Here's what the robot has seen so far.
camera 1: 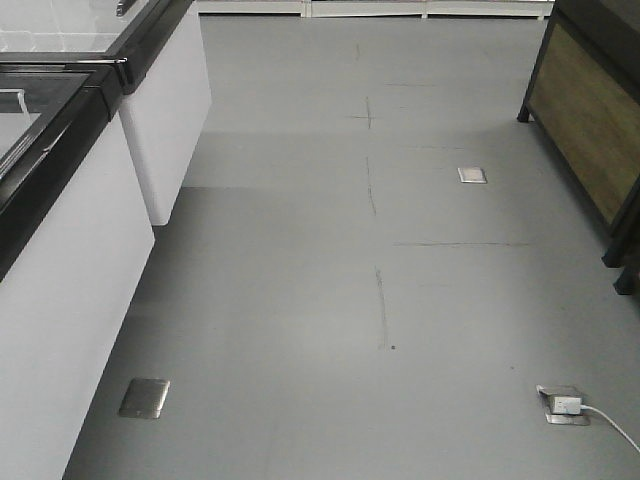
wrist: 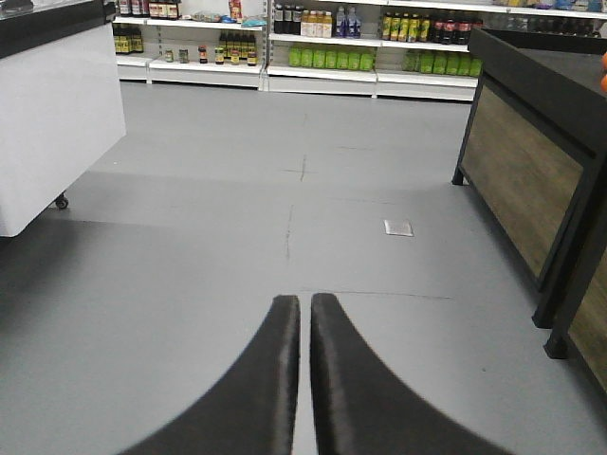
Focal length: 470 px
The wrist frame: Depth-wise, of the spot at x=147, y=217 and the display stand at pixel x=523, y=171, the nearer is the display stand at pixel x=523, y=171.
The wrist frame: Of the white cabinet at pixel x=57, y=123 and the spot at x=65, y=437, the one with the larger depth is the white cabinet at pixel x=57, y=123.
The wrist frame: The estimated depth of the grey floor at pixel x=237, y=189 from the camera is 2.3 m.
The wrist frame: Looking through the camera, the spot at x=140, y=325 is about 1.4 m away.
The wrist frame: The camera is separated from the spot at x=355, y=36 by 3.8 m.
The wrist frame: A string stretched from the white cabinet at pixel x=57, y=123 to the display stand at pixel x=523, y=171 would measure 1.6 m.
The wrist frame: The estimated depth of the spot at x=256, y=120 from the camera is 3.2 m.
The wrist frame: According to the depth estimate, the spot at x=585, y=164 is 1.3 m from the camera.
